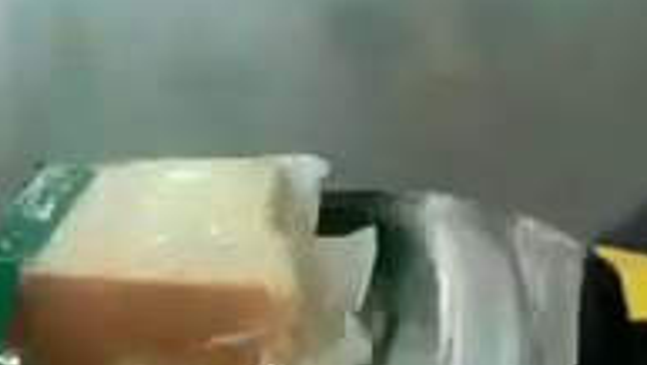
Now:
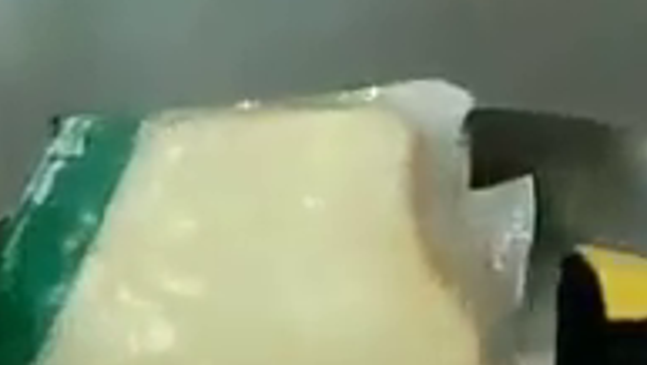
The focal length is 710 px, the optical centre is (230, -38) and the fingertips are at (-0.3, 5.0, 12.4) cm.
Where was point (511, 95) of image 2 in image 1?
[382, 183]
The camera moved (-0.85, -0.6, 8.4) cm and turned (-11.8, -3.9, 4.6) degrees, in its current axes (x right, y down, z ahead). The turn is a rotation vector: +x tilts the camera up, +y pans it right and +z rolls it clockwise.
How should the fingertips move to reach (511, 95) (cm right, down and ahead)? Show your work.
Same point in image 1: (382, 183)
Lens distortion: too large to triangulate
Depth ~ 33.2 cm
Right of the camera ~ 14.1 cm
Down from the camera ~ 6.7 cm
From the fingertips = (right, down, depth) - fingertips = (14.1, 6.7, 33.2) - (-0.3, 5.0, 12.4) = (14.4, 1.7, 20.8) cm
Between the fingers? no
